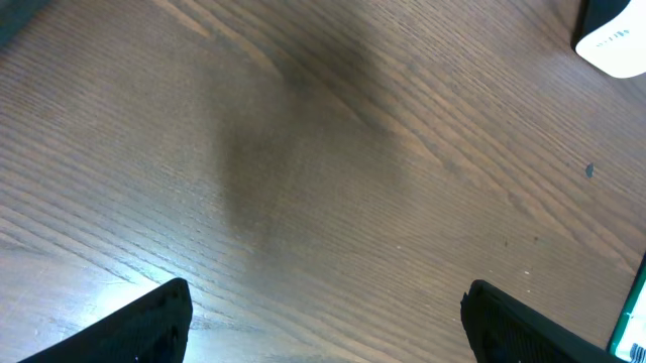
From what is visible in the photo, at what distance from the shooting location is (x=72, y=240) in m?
0.210

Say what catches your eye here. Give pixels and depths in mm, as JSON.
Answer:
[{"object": "scanner", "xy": [616, 36], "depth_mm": 332}]

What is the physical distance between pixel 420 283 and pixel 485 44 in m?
0.243

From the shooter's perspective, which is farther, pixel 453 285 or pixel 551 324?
pixel 453 285

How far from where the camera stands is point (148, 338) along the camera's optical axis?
0.248 ft

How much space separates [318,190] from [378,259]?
77 millimetres

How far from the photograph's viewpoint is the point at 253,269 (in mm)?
243

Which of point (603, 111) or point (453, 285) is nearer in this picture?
point (453, 285)

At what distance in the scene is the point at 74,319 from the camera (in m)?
0.207

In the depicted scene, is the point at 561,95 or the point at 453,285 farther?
the point at 561,95

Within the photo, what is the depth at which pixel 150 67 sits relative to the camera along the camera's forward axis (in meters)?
0.233

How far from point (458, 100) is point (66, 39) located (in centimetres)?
31.6

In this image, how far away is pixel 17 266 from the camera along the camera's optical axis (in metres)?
0.201

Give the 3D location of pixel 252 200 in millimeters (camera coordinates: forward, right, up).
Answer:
(246, -55, -13)

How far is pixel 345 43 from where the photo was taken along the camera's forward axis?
11.03 inches

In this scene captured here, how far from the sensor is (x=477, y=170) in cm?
31.1

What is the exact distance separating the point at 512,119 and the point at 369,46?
165 mm

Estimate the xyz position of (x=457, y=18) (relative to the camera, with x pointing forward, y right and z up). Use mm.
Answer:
(319, 129, 161)
